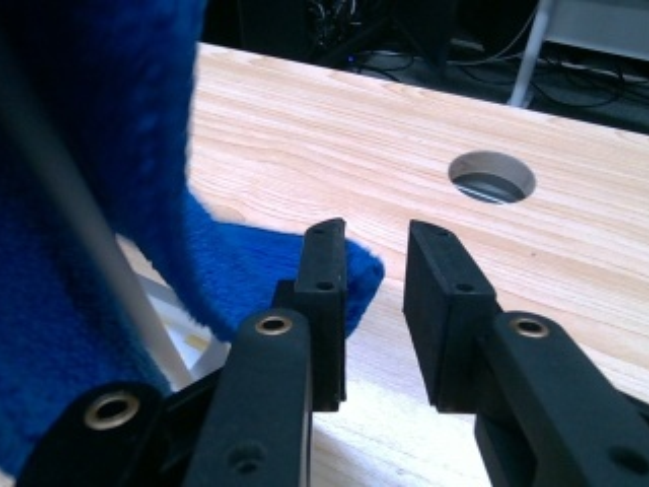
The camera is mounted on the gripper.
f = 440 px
Tell me the distance between the camera and the point at (631, 339). I need it in inches. Just the number.
7.0
Who's farther from the camera here, the point at (459, 165) or the point at (441, 386)?
point at (459, 165)
Checking: how far is the point at (485, 327) from my camera right now in inches? Just the number.
3.0
Which is closer to where the photo was taken from, the point at (376, 307) or the point at (489, 159)?
point at (376, 307)
Estimate the camera's range to the point at (629, 134). I need it in inches. Just the number.
11.0
Give an estimate of the distance between the point at (629, 134) and the point at (376, 307). I need it in inches. Just the number.
8.6
